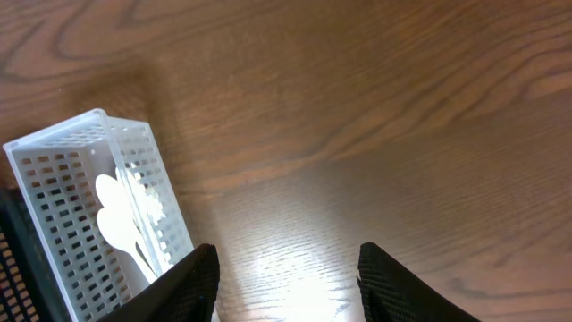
> remaining end effector advance to the white basket @ 74,151?
1. 40.5 cm 2. 17.4 cm 3. 26.5 cm
3
> Give the horizontal offset in the image from the fingertips to the white basket @ 74,151.
1. left 26.9 cm 2. right 26.9 cm
1
